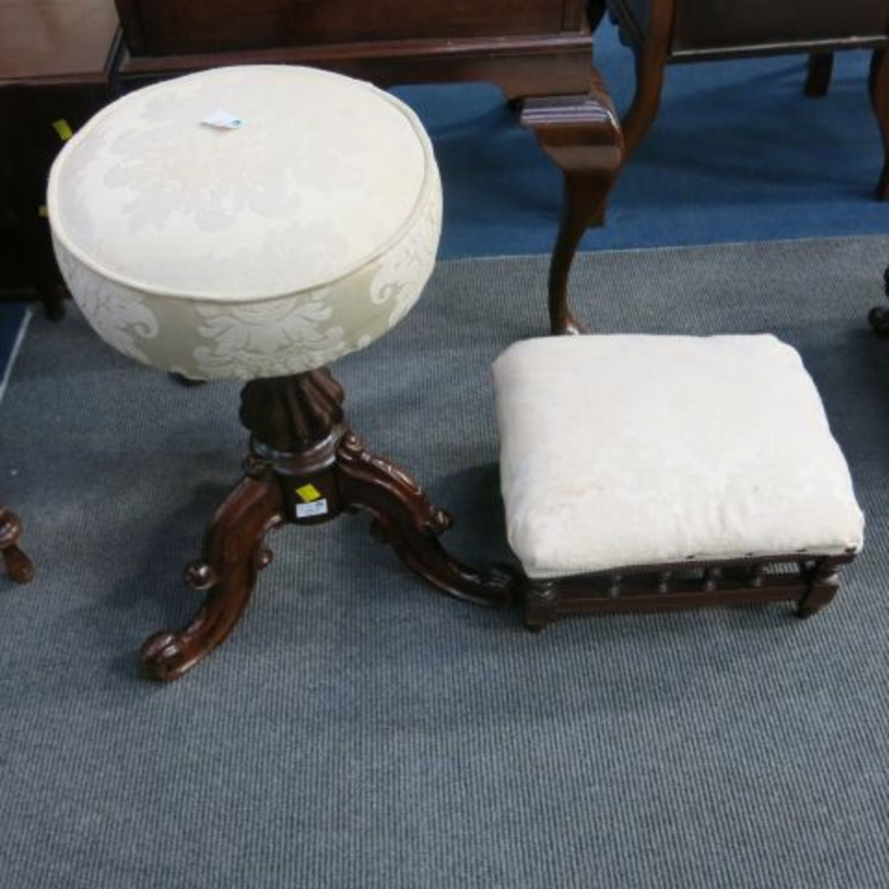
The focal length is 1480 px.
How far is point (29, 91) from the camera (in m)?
1.67
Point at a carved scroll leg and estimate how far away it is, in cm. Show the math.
Pixel: (583, 174)
Edge pixels: (566, 333), (594, 71)
Size in pixels = √((594 − 566)² + (333 − 71)²) = 263 px
Actual size ≈ 30.7 cm
Distance = focal length × actual size / size in pixels = 1480 × 30.7 / 263 = 172.8 cm
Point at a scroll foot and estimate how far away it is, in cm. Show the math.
Pixel: (221, 577)
Edge pixels: (165, 680), (272, 478)
Size in pixels = √((272 − 165)² + (680 − 478)²) = 229 px
Actual size ≈ 25.2 cm
Distance = focal length × actual size / size in pixels = 1480 × 25.2 / 229 = 162.9 cm
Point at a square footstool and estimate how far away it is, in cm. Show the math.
Pixel: (669, 474)
Edge pixels: (501, 444), (861, 514)
Size in pixels = √((861 − 501)² + (514 − 444)²) = 367 px
Actual size ≈ 38.6 cm
Distance = focal length × actual size / size in pixels = 1480 × 38.6 / 367 = 155.7 cm
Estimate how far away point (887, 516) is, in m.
1.78
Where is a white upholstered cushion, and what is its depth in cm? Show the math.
Pixel: (248, 221)
Edge pixels: (53, 236), (440, 202)
Size in pixels = √((440 − 53)² + (236 − 202)²) = 388 px
Actual size ≈ 34.6 cm
Distance = focal length × actual size / size in pixels = 1480 × 34.6 / 388 = 132.0 cm
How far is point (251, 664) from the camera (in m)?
1.67
